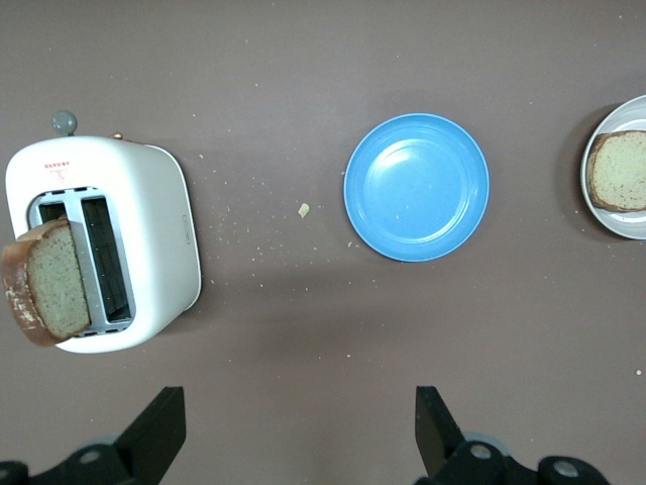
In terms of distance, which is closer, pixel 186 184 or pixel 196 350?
pixel 186 184

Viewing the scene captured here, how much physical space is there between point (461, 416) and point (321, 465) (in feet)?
0.764

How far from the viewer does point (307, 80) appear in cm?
52.4

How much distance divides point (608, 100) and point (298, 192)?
1.478ft

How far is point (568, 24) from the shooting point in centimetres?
52.4

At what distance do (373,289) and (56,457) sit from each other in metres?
0.549

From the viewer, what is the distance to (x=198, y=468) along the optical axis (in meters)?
0.606

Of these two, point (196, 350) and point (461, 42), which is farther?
point (196, 350)

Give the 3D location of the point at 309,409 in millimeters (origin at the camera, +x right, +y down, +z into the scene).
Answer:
(-26, 249, 597)

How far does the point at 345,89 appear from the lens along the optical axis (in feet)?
1.731

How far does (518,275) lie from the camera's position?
22.61 inches

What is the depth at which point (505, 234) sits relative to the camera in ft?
1.853

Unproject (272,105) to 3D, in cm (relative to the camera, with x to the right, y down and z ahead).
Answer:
(-7.4, -19.1, 52.8)

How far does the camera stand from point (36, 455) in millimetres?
593

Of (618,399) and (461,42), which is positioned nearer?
(461,42)

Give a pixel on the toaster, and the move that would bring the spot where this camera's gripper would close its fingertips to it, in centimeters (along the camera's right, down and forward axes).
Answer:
[151, 233], offset (-17.1, -7.5, 24.0)

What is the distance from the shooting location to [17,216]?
1.251 feet

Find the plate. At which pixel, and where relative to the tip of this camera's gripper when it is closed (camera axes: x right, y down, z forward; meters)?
[607,214], offset (0.411, -0.108, 0.389)

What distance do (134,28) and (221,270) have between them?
1.111ft
